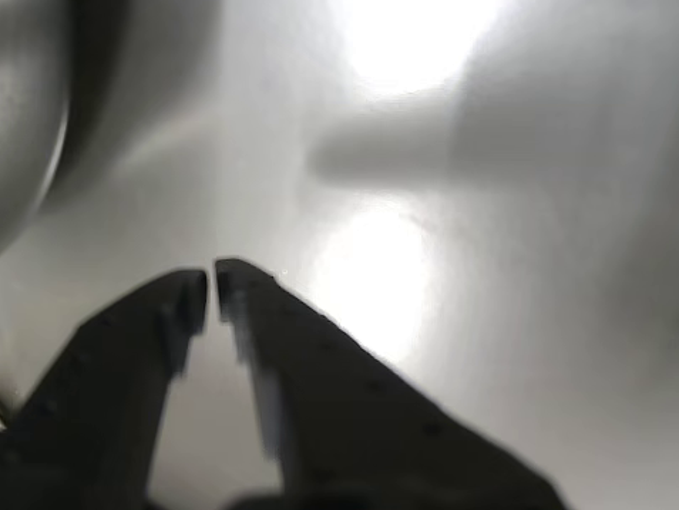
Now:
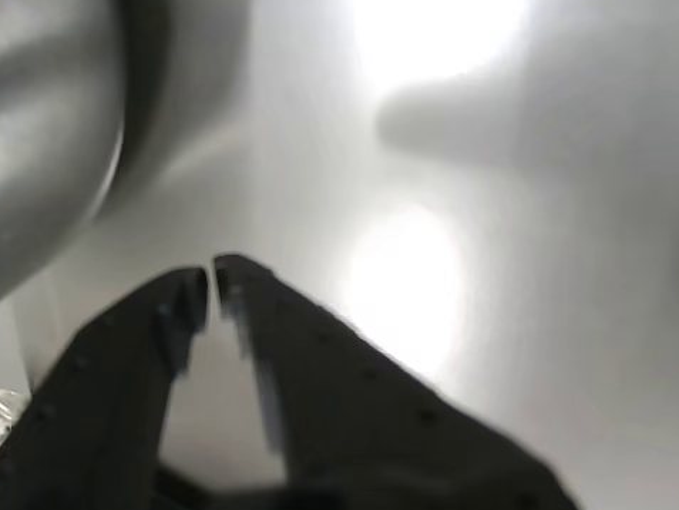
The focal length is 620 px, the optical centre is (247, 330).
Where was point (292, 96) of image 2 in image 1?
[267, 81]
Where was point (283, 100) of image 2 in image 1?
[257, 86]
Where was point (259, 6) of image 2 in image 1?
out of view
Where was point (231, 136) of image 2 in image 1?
[193, 126]
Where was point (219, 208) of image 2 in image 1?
[177, 208]
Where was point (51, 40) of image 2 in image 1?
out of view
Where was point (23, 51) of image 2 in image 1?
out of view
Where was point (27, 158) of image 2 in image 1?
out of view
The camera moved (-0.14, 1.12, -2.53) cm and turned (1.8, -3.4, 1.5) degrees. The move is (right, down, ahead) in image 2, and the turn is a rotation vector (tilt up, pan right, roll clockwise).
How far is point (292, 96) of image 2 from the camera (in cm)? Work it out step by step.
In image 1: (267, 81)
Lens distortion: too large to triangulate
Depth: about 16.0 cm
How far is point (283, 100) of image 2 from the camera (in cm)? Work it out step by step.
In image 1: (257, 86)
Lens distortion: too large to triangulate
Depth: about 16.2 cm
